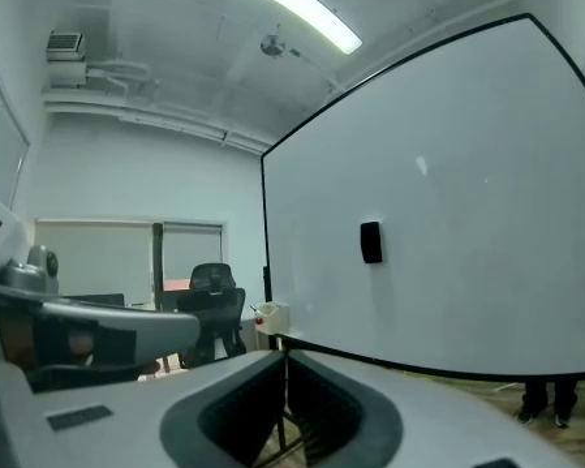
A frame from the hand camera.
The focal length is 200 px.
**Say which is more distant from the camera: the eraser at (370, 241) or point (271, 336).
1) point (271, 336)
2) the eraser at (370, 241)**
1)

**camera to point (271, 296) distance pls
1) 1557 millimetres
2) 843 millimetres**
2)

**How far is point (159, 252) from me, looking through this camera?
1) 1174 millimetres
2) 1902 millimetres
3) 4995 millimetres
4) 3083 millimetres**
2)

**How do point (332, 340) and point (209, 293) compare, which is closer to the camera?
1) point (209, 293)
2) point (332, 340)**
2)

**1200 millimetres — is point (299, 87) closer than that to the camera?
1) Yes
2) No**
2)

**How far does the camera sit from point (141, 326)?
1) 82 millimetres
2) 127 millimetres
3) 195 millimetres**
1)

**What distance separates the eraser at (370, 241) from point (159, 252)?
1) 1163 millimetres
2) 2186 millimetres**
2)

